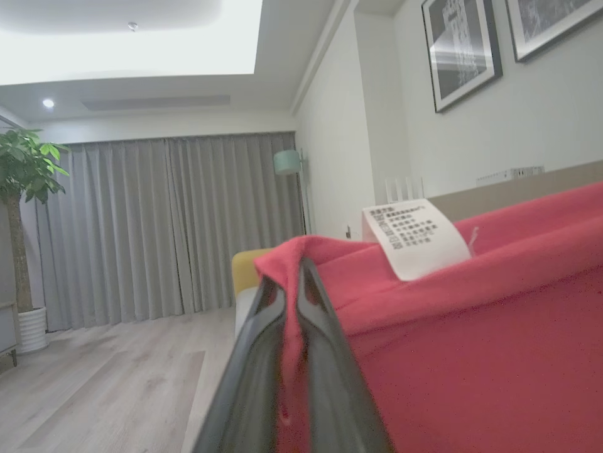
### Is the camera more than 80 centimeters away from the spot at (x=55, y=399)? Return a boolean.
True

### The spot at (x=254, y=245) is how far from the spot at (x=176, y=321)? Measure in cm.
My estimate is 122.0 centimeters.

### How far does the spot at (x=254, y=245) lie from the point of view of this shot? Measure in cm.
The spot at (x=254, y=245) sits about 372.5 centimeters away.

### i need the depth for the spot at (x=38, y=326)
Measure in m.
Depth: 2.537 meters.

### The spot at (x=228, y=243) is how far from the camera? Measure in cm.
368.6 centimeters.

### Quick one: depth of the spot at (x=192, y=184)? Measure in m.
Approximately 3.632 meters.

